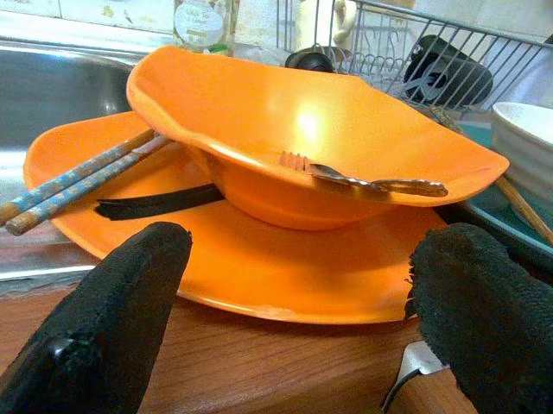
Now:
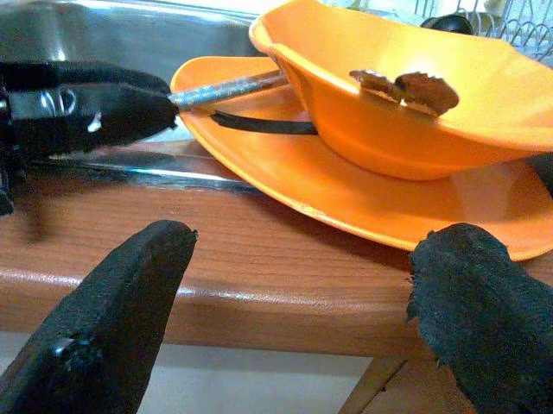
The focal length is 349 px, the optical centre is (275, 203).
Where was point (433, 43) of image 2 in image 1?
[310, 86]
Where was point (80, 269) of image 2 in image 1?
out of view
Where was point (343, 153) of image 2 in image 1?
[257, 214]
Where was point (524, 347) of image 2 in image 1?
on the gripper
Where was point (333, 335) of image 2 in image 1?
out of view
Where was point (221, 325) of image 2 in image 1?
out of view
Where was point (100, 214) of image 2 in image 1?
out of view
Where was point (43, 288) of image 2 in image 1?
out of view
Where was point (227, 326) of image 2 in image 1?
out of view
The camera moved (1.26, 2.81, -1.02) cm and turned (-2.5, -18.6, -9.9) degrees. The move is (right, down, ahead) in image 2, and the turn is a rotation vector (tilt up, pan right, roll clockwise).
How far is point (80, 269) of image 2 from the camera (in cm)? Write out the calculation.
In image 1: out of view, so can't triangulate
Estimated depth ~ 12.5 cm
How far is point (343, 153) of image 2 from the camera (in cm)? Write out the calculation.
In image 1: (257, 214)
Lens distortion: small
Without the rotation = (257, 214) rotated by (2.5, 18.6, 9.9) degrees = (372, 206)
Shift in y = 206 - 153 = 53 px
Pixels from centre = 206 - 203 = 3 px
Depth = (focal length * move down - pixels from centre * move ahead) / shift = (349 * 2.81 - 3 * (-1.02)) / 53 = (980.69 - (-3.06)) / 53 = 983.75 / 53 = 18.6 cm
